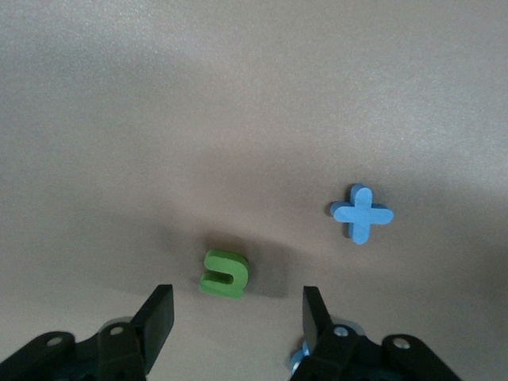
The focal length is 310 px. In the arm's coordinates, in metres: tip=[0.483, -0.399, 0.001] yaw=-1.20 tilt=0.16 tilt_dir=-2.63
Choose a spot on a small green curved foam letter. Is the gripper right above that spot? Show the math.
Small green curved foam letter: pixel (224, 274)
Spot straight below the gripper: (237, 300)
Error right in the picture: about -0.007 m
Error up in the picture: about 0.018 m
Picture right, in the arm's axes = (cos(yaw), sin(yaw)) = (cos(-1.20), sin(-1.20)) = (0.362, -0.932)
Picture up, in the arm's axes = (-sin(yaw), cos(yaw)) = (0.932, 0.362)
Move = error right * picture right + error up * picture up = -0.007 * (0.362, -0.932) + 0.018 * (0.932, 0.362) = (0.014, 0.013) m
Goal = tip + move = (0.483, -0.399) + (0.014, 0.013) = (0.497, -0.386) m
Distance to move = sqrt(0.014^2 + 0.013^2) = 0.019 m
Lined up (within 0.02 m)? 0.019 < 0.02, so yes
